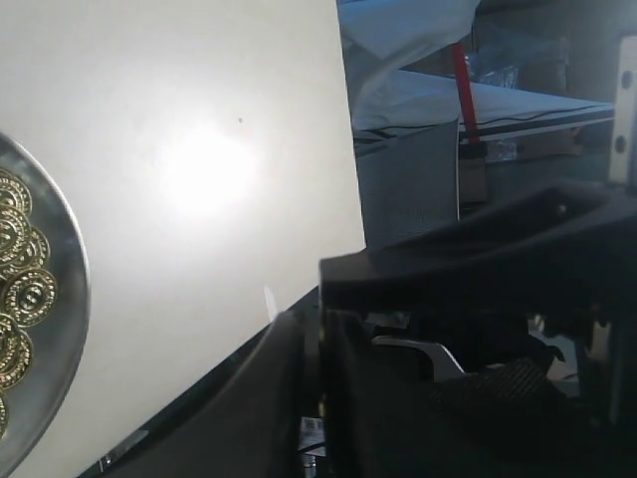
| measured depth of the spot at (282,271) | 0.596 m |
| front-most of the spot at (238,420), the spot at (615,369) | the spot at (238,420) |
| lens-to-spot at (519,36) distance | 2.550 m |
| the spot at (345,383) vs the spot at (165,71) nearer camera | the spot at (345,383) |
| lens-to-spot at (168,218) distance | 0.413 m |
